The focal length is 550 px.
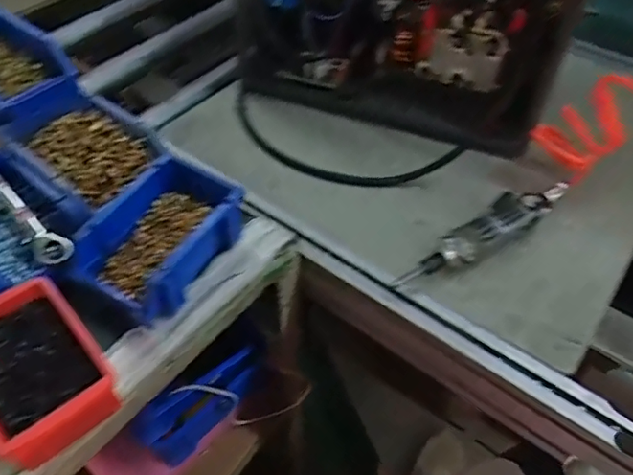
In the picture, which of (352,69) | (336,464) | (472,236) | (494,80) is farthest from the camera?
(336,464)

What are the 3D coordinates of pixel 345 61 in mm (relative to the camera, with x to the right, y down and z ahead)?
(43, -265, 830)

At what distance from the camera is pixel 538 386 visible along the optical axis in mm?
535

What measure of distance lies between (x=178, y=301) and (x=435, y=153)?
41.1cm

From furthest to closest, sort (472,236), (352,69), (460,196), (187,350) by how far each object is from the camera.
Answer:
(352,69)
(460,196)
(472,236)
(187,350)

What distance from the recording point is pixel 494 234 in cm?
62.3

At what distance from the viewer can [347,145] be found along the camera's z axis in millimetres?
828

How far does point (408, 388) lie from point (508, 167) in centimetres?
38.3

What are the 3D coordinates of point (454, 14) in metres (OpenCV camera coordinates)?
(0.181, -0.292, 0.722)

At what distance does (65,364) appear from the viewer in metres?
0.470

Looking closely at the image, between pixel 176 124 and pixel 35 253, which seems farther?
pixel 176 124

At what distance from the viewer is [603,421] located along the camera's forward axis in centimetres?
51.3

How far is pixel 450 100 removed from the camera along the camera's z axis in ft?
2.560

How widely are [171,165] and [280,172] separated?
0.183m

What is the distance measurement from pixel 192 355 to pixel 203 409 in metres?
0.261

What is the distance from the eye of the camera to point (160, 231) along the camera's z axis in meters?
0.572

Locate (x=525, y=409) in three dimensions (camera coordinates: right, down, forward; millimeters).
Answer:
(208, 172, 550)

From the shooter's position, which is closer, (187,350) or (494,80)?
(187,350)

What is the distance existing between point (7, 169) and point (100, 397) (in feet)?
0.918

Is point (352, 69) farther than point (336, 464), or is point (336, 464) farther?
point (336, 464)

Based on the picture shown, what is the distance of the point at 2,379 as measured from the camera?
46.3 cm

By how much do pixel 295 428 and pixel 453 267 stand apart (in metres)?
0.839

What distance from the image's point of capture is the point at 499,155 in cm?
75.8
